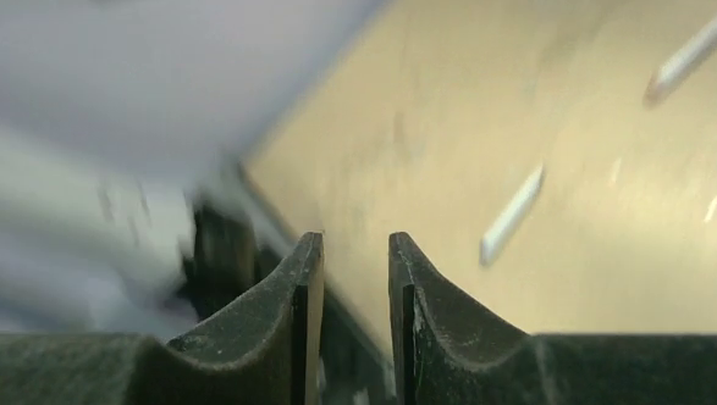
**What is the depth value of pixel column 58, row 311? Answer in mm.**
693 mm

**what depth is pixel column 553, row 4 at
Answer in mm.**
528 mm

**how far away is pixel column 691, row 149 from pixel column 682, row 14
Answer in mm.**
139 mm

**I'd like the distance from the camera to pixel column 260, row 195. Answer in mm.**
657 mm

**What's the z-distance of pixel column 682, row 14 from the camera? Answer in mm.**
436 mm

